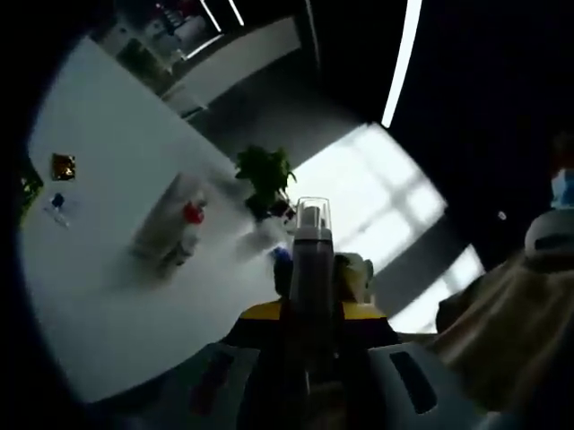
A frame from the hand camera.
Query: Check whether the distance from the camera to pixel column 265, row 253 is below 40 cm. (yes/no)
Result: No
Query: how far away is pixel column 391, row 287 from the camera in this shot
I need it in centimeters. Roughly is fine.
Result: 207 cm or so.
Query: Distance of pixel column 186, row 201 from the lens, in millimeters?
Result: The camera is 253 mm from pixel column 186, row 201.
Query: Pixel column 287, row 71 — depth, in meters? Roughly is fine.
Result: Maybe 2.67 m.
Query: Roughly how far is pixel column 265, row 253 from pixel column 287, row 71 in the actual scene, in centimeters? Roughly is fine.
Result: It comes to 341 cm.
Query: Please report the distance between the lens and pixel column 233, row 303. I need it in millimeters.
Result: I'd estimate 416 mm.
